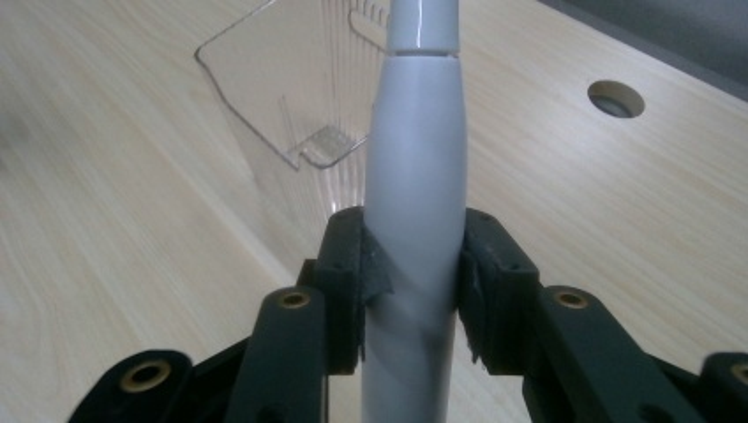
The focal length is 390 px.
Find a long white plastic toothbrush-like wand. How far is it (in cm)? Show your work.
Position in the image: (417, 159)
Edge pixels: (366, 209), (463, 213)
Apparent span = sqrt((463 - 366)^2 + (213 - 209)^2) = 97 px
True span: about 2.2 cm
Depth = focal length * true span / apparent span = 390 * 2.2 / 97 = 8.8 cm
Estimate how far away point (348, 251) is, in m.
0.078
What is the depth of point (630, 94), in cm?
35.7
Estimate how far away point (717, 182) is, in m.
0.300
